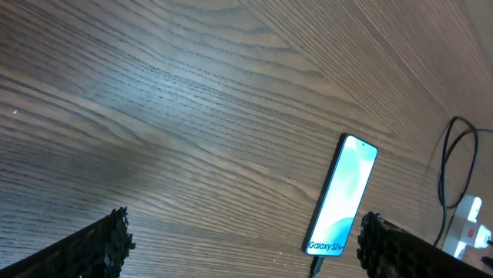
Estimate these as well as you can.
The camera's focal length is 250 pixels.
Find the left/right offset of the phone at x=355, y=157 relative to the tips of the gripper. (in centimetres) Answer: right 13.7
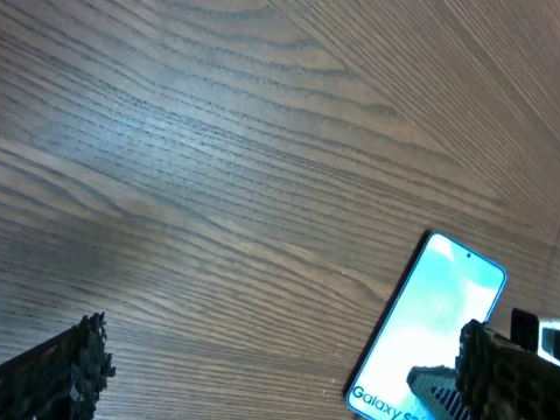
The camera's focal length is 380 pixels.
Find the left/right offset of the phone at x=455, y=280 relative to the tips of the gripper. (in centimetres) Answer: right 15.0
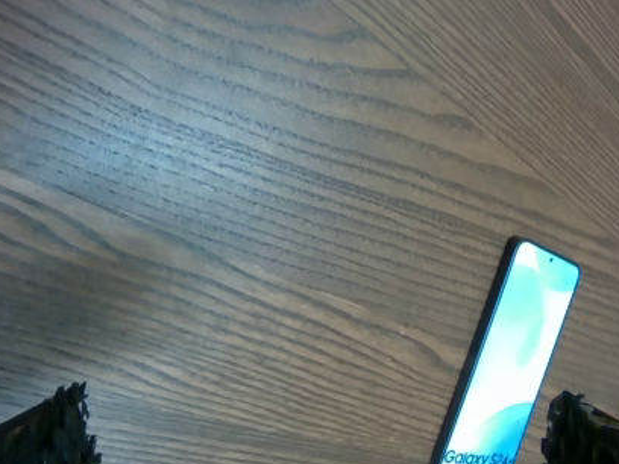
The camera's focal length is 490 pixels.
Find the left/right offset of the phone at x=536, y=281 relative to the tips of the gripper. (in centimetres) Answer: right 13.7
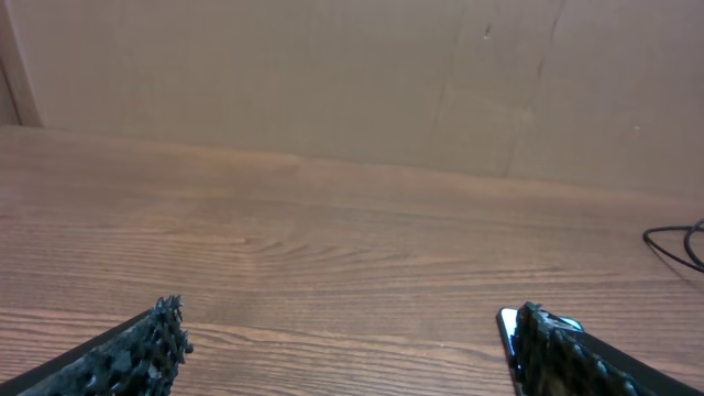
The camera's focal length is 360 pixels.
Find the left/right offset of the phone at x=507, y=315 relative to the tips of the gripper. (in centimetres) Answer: right 14.6
